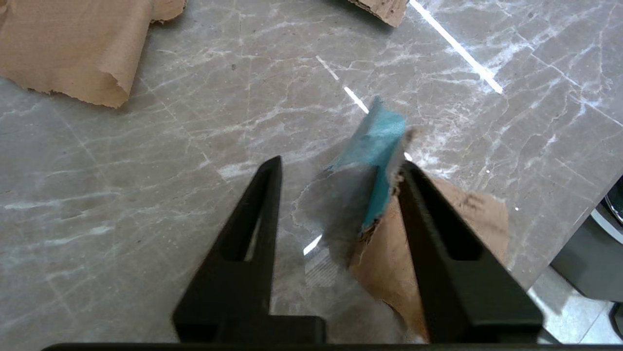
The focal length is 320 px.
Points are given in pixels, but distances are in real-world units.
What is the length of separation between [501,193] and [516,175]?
15mm

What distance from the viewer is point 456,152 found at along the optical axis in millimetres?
172

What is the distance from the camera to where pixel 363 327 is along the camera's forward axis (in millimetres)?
136

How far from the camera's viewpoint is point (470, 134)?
0.582 ft

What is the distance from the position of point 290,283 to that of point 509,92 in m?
0.17

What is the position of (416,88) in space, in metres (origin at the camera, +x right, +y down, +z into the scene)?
(0.060, -0.051, 0.179)

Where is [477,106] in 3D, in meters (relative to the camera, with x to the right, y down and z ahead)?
(0.097, -0.042, 0.184)

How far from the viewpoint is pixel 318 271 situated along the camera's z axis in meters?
0.14

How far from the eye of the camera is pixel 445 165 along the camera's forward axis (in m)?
0.17

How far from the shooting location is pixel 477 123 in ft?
0.59

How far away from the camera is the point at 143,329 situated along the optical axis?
121 millimetres

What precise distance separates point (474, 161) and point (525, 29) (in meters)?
0.11

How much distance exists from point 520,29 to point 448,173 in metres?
0.12

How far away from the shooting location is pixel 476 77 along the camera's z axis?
0.619ft

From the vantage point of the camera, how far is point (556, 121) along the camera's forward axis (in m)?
0.19

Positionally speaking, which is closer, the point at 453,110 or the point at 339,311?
the point at 339,311

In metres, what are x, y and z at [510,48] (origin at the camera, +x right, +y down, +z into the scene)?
(0.128, -0.084, 0.201)

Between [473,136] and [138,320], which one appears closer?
[138,320]

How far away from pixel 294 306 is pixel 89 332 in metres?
0.08

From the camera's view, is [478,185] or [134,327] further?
[478,185]

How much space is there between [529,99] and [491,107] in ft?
0.09
